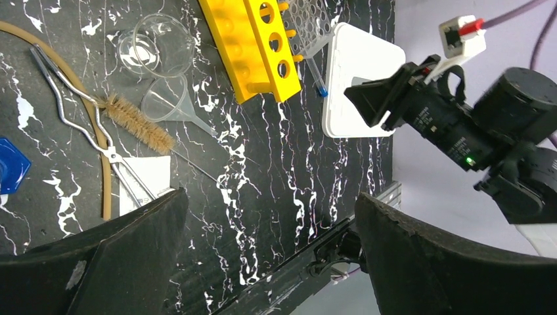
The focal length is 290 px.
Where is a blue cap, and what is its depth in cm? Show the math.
Position in the image: (14, 162)
Edges: (15, 147), (15, 191)
Span in the image = 191 − 147 = 44 px
Physical span ≈ 4.1 cm
Depth = focal length × physical span ÷ span in the image = 290 × 4.1 ÷ 44 = 27.0 cm
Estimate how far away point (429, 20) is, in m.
0.640
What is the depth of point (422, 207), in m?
0.810
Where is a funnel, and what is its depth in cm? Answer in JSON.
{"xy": [167, 88], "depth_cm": 33.8}
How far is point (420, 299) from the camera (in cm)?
8.2
